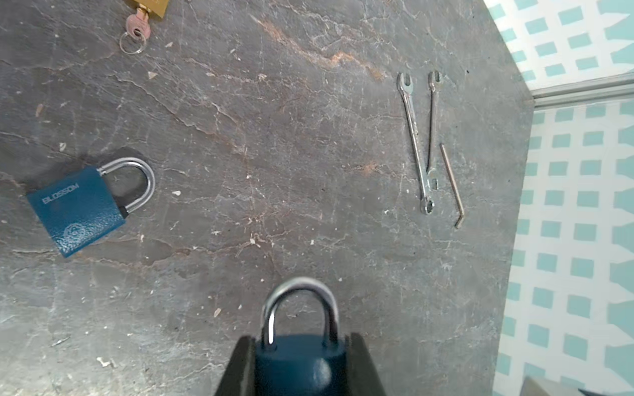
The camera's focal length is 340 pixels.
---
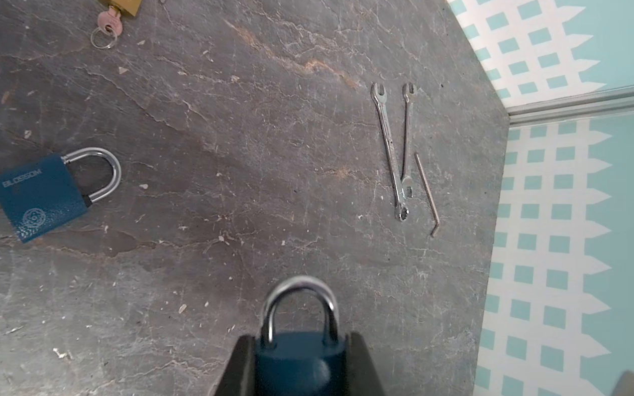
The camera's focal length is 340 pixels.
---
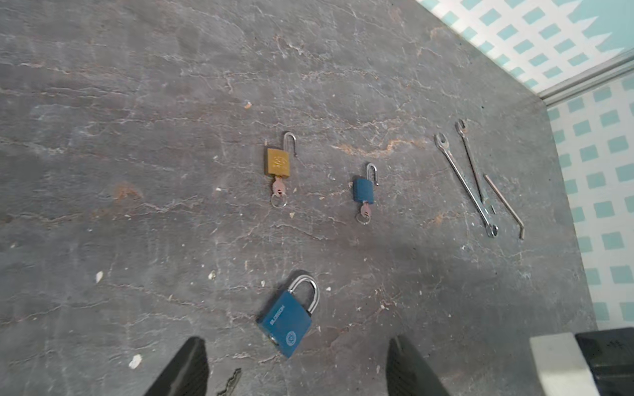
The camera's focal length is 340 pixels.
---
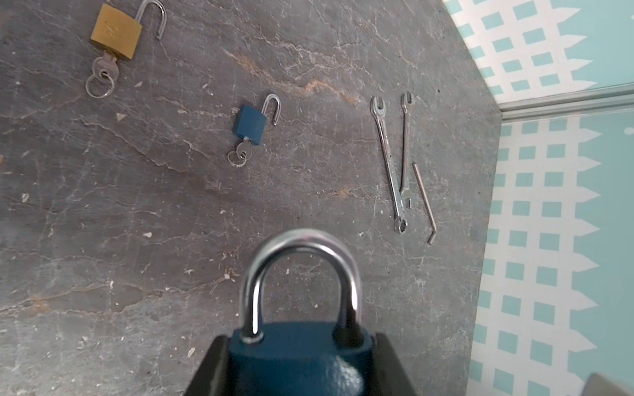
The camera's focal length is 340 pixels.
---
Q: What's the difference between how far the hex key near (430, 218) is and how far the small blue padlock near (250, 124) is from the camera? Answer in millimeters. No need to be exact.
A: 244
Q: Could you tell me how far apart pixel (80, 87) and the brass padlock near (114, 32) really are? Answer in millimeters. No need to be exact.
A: 38
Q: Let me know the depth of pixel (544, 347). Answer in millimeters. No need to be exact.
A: 614
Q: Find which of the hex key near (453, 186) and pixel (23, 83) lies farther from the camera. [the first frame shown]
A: hex key near (453, 186)
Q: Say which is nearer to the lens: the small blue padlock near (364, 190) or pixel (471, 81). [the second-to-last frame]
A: small blue padlock near (364, 190)
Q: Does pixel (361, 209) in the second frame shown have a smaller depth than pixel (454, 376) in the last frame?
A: yes
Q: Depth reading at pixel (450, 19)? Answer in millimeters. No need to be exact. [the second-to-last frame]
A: 667
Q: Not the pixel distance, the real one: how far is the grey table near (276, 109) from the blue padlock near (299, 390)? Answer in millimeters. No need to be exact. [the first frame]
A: 230
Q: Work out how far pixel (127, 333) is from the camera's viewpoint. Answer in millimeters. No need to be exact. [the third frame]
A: 233
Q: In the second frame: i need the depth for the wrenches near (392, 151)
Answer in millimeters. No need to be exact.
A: 432
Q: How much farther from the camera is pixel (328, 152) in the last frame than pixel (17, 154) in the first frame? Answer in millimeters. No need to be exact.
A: 185
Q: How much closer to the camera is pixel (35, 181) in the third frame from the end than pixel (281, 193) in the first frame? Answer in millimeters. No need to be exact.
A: 113
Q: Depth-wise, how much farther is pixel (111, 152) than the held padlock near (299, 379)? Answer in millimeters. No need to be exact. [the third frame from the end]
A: 134
